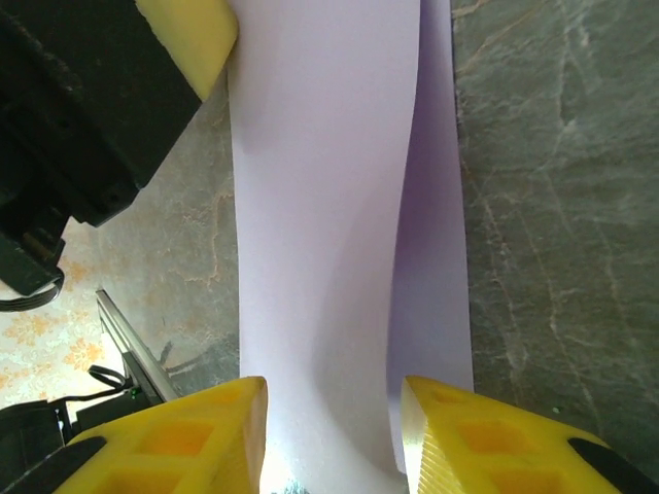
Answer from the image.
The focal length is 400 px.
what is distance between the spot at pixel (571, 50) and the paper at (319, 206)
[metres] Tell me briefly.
Roughly 0.078 metres in a straight line.
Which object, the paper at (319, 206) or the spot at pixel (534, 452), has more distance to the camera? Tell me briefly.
The paper at (319, 206) sits farther back.
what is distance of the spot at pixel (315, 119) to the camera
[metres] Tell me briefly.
Maybe 0.121 metres.
